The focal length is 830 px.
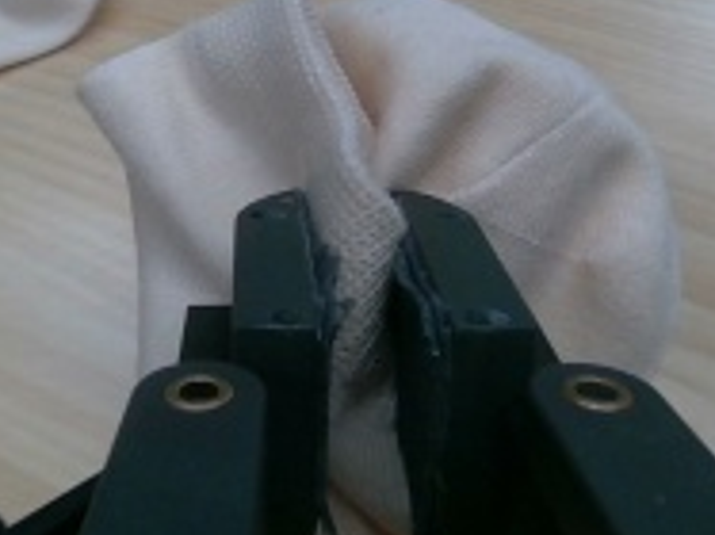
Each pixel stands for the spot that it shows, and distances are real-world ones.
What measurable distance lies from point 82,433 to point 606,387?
137 millimetres

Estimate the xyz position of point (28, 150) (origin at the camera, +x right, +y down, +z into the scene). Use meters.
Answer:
(-0.090, -0.032, 0.219)

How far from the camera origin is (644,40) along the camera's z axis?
0.234m

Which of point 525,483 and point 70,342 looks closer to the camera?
point 525,483

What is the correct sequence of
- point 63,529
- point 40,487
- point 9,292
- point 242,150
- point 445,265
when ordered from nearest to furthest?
point 63,529 → point 445,265 → point 242,150 → point 40,487 → point 9,292

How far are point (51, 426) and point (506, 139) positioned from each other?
0.127m

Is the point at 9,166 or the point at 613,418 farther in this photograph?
the point at 9,166

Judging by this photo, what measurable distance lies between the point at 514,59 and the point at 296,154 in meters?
0.030

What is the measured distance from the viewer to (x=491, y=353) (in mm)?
76

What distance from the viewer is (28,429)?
7.13 inches

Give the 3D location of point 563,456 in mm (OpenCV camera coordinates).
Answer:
(16, 14, 66)

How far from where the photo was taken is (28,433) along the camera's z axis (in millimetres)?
181

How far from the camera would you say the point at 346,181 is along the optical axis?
3.67 inches

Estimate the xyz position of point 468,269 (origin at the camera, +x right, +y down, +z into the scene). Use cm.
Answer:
(1.1, 0.0, 8.4)

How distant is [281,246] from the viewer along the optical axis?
87mm

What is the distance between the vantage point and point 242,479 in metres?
0.061

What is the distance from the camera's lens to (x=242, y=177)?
4.27 inches

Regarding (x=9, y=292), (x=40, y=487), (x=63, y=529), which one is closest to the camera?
(x=63, y=529)

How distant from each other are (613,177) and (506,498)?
0.143 feet

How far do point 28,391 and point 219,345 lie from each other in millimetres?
119

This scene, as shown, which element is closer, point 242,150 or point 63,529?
point 63,529

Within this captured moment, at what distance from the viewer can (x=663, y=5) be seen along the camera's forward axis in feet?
0.786
